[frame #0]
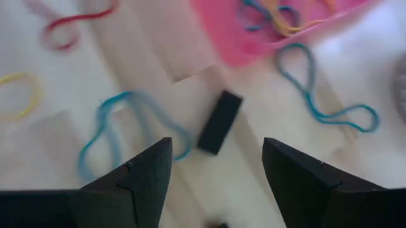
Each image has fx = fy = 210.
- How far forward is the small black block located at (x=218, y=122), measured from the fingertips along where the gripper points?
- 0.062 m.
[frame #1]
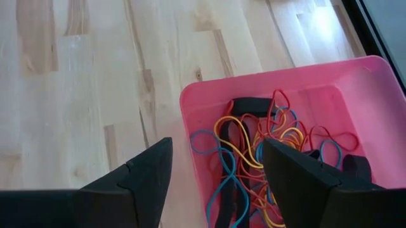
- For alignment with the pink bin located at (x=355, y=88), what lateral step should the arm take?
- Right: 0.210 m.
